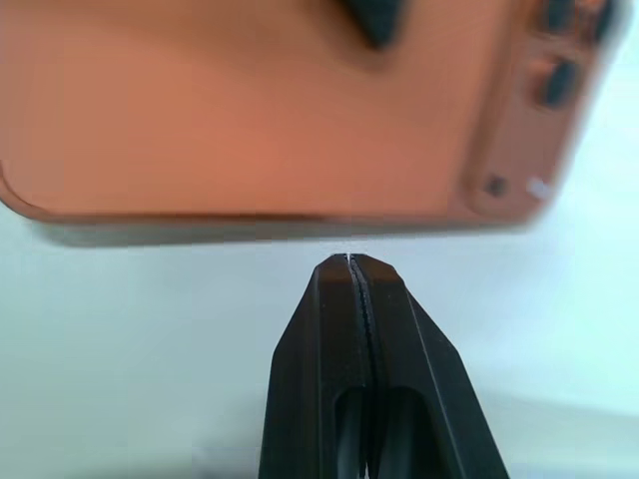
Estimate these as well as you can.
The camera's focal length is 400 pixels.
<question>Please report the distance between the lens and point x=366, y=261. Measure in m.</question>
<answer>0.088 meters.</answer>
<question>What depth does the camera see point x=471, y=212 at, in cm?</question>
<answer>14.2 centimeters.</answer>
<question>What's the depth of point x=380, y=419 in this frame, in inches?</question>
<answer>2.4 inches.</answer>
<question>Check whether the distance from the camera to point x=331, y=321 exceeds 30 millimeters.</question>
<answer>Yep.</answer>
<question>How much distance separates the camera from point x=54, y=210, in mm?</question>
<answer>90 millimeters.</answer>
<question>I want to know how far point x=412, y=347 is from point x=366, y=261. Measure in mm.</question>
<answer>27 millimeters.</answer>
